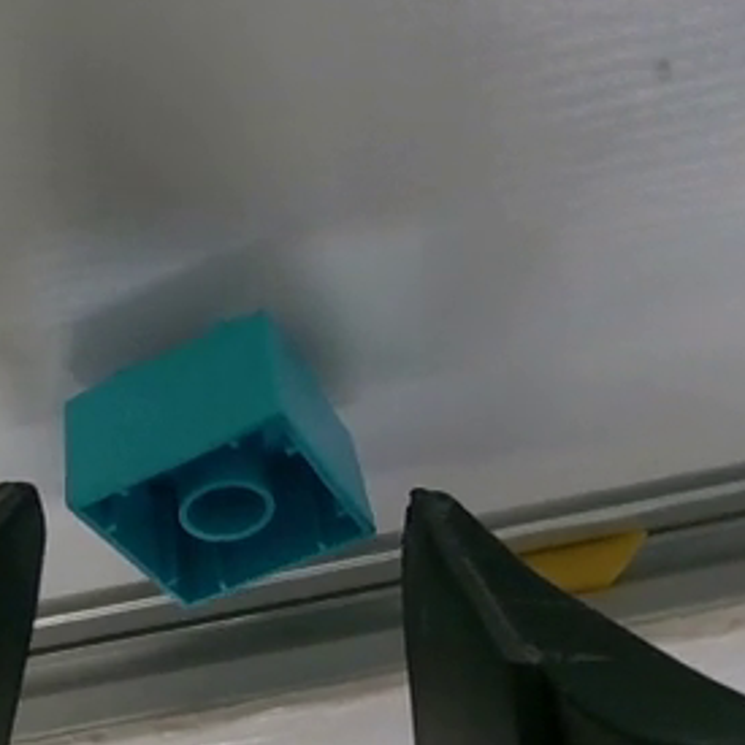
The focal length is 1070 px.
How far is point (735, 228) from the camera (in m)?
0.148
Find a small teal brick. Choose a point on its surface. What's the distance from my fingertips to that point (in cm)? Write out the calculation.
Where the fingertips would meet: pixel (203, 511), depth ≈ 14.9 cm
Small teal brick: pixel (212, 464), depth ≈ 14.2 cm
Forward = object depth − fingertip depth = 14.2 − 14.9 = -0.7 cm
Right of the fingertips ≈ 0.2 cm
Down from the fingertips ≈ -0.7 cm
Straight-line distance = √(forward² + right² + down²) = √((-0.7)² + 0.2² + (-0.7)²) = 1.0 cm
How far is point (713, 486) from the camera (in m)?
0.194
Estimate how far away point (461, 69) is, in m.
0.124
